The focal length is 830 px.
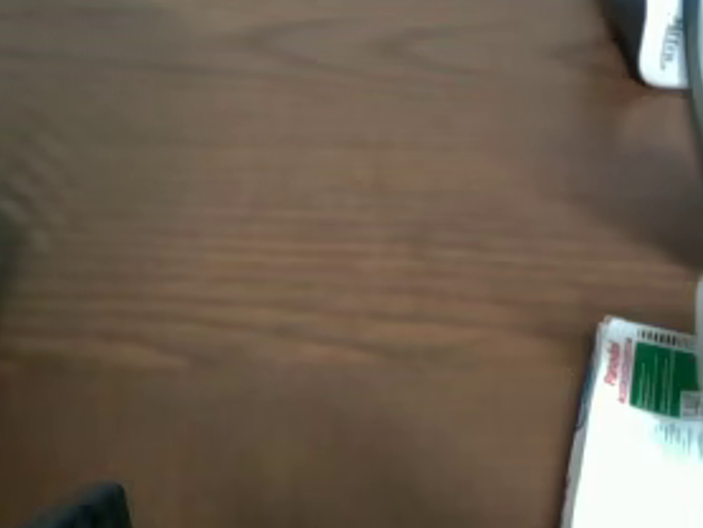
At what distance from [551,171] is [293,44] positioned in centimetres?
18.6

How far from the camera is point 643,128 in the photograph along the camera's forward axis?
0.459 metres

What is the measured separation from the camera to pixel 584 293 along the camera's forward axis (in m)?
0.365

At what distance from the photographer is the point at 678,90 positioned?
1.608ft

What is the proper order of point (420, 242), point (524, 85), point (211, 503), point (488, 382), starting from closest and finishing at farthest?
point (211, 503)
point (488, 382)
point (420, 242)
point (524, 85)

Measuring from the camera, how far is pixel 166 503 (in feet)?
0.967

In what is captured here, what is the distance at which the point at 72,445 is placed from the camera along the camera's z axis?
0.312m

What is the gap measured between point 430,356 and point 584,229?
4.48 inches

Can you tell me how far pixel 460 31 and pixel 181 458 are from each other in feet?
1.120

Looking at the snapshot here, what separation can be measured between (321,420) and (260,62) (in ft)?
0.841

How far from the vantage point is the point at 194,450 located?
31.0 centimetres

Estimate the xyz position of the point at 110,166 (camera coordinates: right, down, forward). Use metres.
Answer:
(-0.115, -0.048, 0.423)

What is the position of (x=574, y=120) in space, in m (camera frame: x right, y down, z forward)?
(0.130, -0.083, 0.464)

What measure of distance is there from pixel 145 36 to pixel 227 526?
329 millimetres

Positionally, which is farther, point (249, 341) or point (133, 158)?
point (133, 158)

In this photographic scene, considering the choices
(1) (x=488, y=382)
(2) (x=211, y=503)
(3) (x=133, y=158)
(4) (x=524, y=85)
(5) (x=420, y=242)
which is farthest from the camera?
(4) (x=524, y=85)

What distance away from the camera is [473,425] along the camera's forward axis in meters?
0.316

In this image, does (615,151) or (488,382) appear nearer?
(488,382)

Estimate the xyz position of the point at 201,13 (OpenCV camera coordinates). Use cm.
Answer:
(-9.2, -15.8, 53.5)

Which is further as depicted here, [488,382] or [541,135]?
[541,135]

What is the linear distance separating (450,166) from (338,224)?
73mm

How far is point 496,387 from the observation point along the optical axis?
1.076ft

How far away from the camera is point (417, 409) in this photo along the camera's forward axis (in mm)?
321
